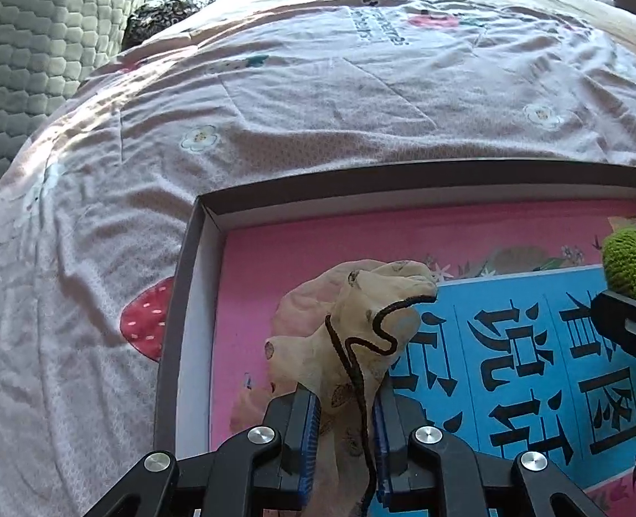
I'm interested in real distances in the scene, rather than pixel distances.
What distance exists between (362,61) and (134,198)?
0.775 ft

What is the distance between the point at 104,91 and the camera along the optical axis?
0.395m

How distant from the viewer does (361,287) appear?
10.8cm

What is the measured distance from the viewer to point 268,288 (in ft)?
0.576

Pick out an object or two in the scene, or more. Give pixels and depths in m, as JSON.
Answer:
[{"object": "sheer beige pouch", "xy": [352, 322], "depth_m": 0.103}, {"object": "bed", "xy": [296, 96], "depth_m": 0.265}, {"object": "shallow dark-rimmed box", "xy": [186, 284], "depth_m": 0.158}]

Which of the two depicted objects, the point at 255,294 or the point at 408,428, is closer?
the point at 408,428

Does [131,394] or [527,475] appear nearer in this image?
[527,475]

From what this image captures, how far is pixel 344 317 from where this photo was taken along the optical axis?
0.343 feet

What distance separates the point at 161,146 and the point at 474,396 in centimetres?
28.8

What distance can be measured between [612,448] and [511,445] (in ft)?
0.193

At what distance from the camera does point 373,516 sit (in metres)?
0.108

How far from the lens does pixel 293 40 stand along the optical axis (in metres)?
0.351

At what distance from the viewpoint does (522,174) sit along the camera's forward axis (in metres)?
0.169

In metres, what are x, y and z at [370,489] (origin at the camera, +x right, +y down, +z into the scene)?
(0.015, 0.073, 0.090)

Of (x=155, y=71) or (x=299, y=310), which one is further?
(x=155, y=71)

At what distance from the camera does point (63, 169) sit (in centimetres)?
29.5

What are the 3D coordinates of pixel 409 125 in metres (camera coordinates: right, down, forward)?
(0.063, -0.095, 0.225)

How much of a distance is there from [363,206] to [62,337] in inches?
8.50
